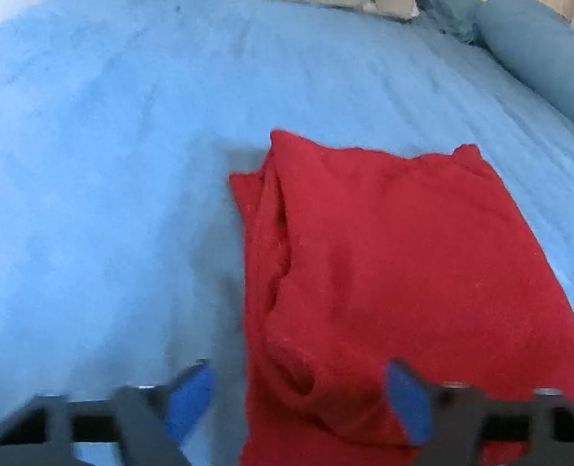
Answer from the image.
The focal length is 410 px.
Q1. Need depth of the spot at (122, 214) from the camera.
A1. about 0.225m

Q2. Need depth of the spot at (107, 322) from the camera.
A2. about 0.169m

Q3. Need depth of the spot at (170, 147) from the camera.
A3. about 0.289m

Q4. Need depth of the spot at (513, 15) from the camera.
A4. about 0.882m

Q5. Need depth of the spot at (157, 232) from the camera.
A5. about 0.219m

